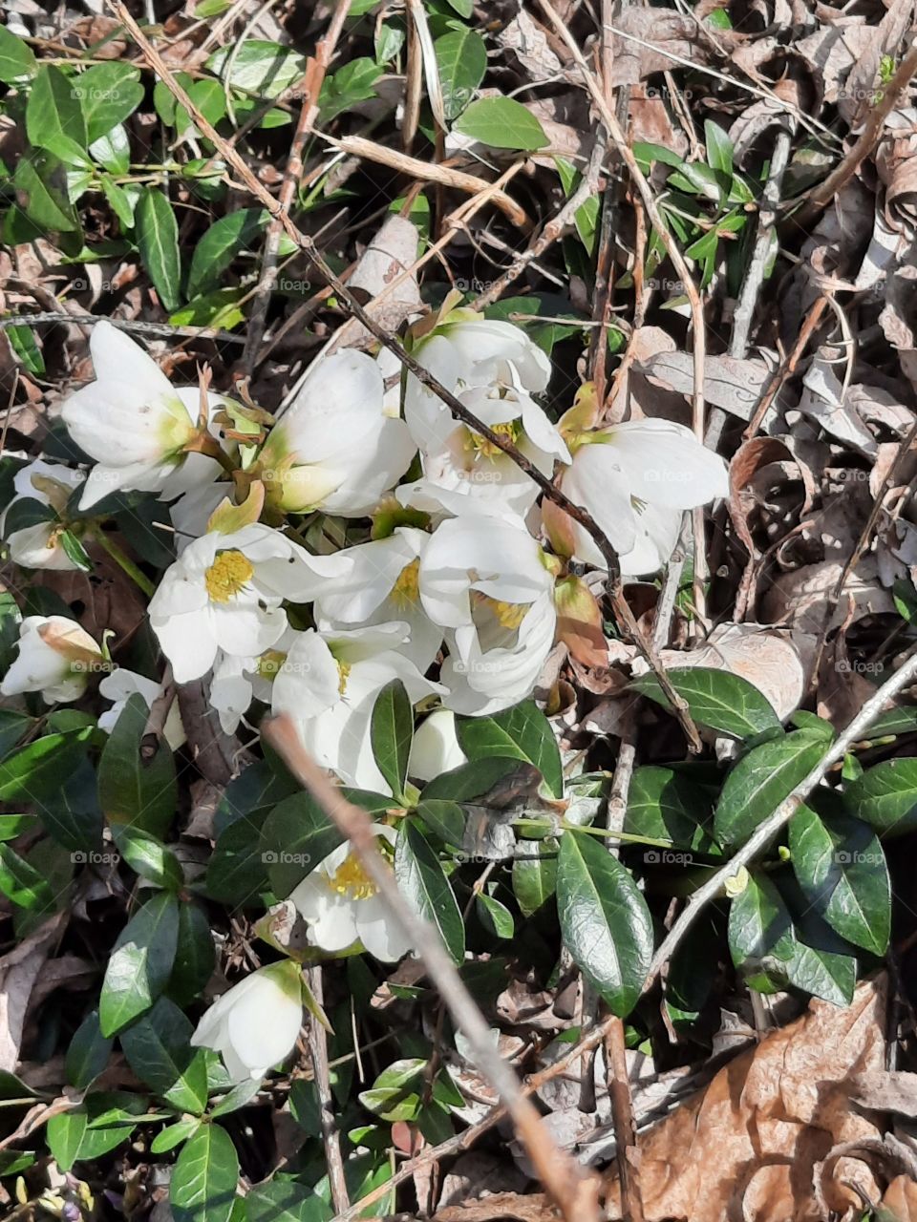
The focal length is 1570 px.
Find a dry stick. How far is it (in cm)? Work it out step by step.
Pixel: (429, 173)
Opposite edges: (322, 136), (529, 221)
Apparent size = √((529 − 322)² + (221 − 136)²) = 224 px
Real size ≈ 8.8 cm
Distance = focal length × real size / apparent size = 1570 × 8.8 / 224 = 61.7 cm
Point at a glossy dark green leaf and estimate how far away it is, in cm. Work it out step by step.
Pixel: (604, 919)
Opposite edges: (575, 833), (629, 1012)
Apparent size = √((629 − 575)² + (1012 − 833)²) = 187 px
Real size ≈ 5.8 cm
Distance = focal length × real size / apparent size = 1570 × 5.8 / 187 = 48.7 cm
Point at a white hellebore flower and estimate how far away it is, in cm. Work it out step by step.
Pixel: (232, 596)
Opposite edges: (159, 640), (335, 557)
Apparent size = √((335 − 159)² + (640 − 557)²) = 195 px
Real size ≈ 5.6 cm
Distance = focal length × real size / apparent size = 1570 × 5.6 / 195 = 45.1 cm
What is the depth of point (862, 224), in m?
0.63
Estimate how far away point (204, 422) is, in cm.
46.6
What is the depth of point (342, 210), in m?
0.65
